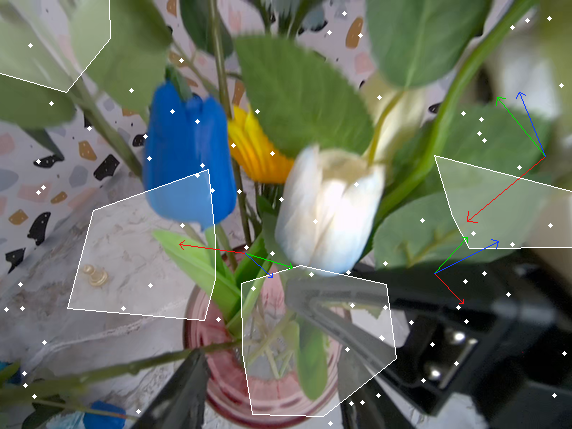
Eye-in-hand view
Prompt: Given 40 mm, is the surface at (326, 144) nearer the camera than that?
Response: No.

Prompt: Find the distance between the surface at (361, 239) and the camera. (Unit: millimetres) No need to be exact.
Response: About 82 mm.

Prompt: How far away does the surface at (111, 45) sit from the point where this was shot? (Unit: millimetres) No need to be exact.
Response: About 83 mm.

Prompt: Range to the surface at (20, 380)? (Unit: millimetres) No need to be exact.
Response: About 267 mm.

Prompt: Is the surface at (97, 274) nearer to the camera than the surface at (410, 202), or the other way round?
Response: The surface at (410, 202).

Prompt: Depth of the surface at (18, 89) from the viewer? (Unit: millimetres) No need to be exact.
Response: About 72 mm.

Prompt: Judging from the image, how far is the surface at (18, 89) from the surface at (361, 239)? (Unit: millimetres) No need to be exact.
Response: About 119 mm.

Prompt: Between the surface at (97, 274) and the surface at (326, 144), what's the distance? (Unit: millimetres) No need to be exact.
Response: About 412 mm.

